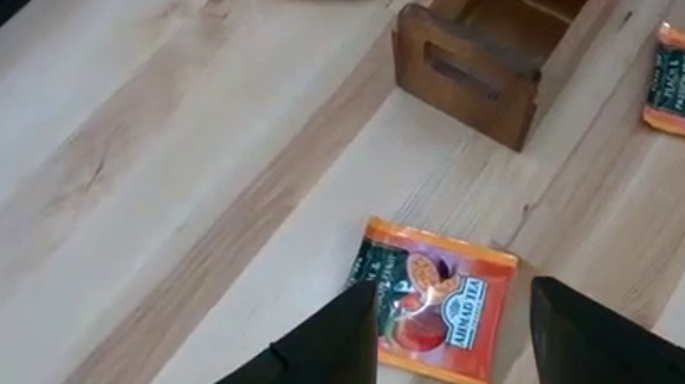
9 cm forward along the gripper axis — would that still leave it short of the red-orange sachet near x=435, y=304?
yes

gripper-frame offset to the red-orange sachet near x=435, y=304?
right: 0.2 cm / down: 7.1 cm / forward: 12.6 cm

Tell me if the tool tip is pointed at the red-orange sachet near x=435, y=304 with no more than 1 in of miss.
no

